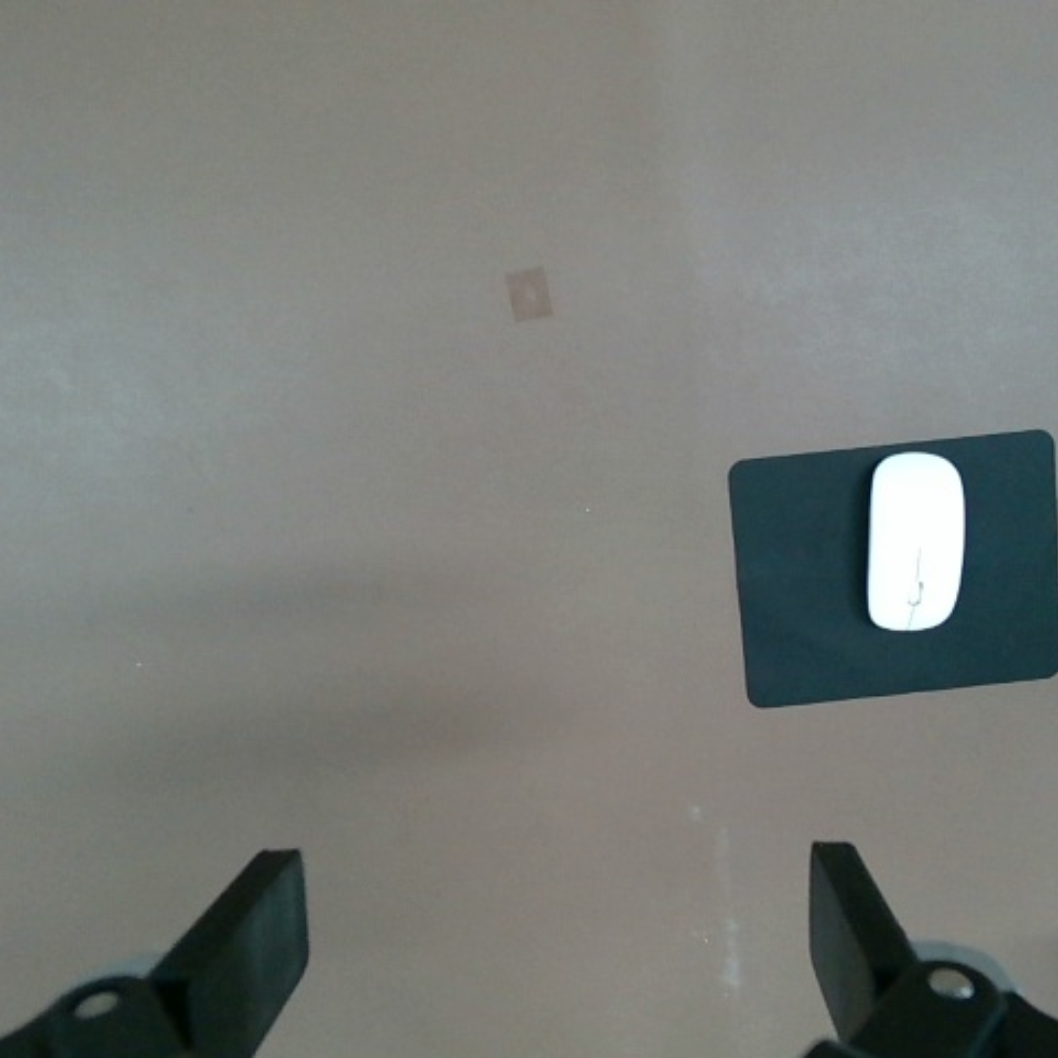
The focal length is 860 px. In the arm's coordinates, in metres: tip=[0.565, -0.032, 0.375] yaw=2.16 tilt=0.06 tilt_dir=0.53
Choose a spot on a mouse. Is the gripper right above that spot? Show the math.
Mouse: at (920, 497)
Where the gripper would land: (601, 547)
Error right in the picture ≈ 0.196 m
Error up in the picture ≈ 0.030 m
Picture right, in the arm's axes = (cos(yaw), sin(yaw)) = (cos(2.16), sin(2.16)) = (-0.556, 0.831)
Picture up, in the arm's axes = (-sin(yaw), cos(yaw)) = (-0.831, -0.556)
Move = error right * picture right + error up * picture up = 0.196 * (-0.556, 0.831) + 0.030 * (-0.831, -0.556) = (-0.134, 0.146) m
New position = tip + move = (0.565, -0.032) + (-0.134, 0.146) = (0.431, 0.114) m
Distance to move = sqrt((-0.134)^2 + 0.146^2) = 0.198 m
Lined up (within 0.02 m)? 0.198 >= 0.02, so no
